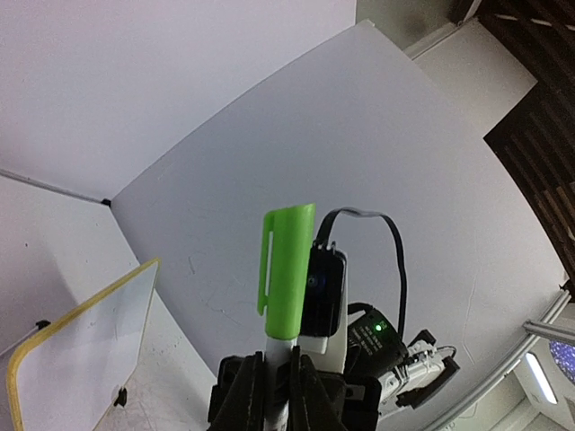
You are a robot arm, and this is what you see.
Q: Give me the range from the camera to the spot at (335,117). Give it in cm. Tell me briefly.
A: Maybe 78.2 centimetres.
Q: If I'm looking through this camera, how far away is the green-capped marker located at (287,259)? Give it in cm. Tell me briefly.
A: Depth: 8.6 centimetres.
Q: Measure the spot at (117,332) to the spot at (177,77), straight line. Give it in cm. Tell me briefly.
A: Roughly 53.1 centimetres in a straight line.
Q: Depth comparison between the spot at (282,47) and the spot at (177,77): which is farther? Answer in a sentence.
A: The spot at (282,47) is further away.
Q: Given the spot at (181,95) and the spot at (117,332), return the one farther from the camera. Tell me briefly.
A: The spot at (181,95).
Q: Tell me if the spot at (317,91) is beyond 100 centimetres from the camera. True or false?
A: false
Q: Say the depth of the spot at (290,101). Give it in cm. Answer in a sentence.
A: That's 80.7 centimetres.
